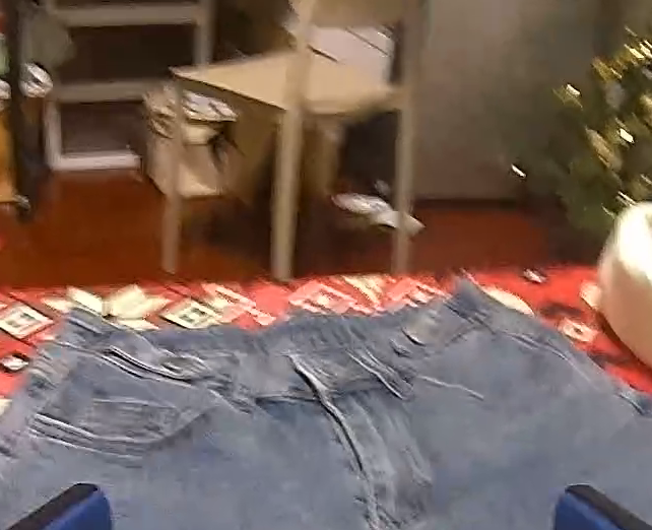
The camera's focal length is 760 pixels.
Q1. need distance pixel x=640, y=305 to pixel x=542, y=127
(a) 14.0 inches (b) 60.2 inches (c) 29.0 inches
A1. b

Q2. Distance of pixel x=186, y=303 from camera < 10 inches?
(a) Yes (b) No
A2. b

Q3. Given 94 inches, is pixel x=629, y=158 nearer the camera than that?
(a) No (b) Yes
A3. b

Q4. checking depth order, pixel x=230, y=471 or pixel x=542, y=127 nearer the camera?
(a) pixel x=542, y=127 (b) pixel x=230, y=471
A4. b

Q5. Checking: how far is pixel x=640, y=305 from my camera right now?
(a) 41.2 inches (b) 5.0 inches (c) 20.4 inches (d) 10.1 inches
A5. c

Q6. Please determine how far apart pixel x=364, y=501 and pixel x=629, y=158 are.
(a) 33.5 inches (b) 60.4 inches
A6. b

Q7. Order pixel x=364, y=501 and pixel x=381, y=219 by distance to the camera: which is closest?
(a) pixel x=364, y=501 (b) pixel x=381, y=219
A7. a

